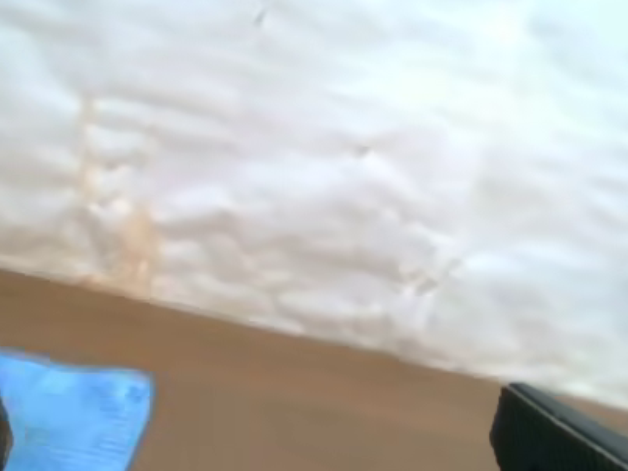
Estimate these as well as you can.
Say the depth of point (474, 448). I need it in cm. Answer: 55.1 cm
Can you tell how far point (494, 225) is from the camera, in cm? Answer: 67.4 cm
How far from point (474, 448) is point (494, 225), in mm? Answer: 269 mm
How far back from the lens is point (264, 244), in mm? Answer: 640 mm
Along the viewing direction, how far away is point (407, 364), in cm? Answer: 68.6 cm
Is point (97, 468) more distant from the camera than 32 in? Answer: nope
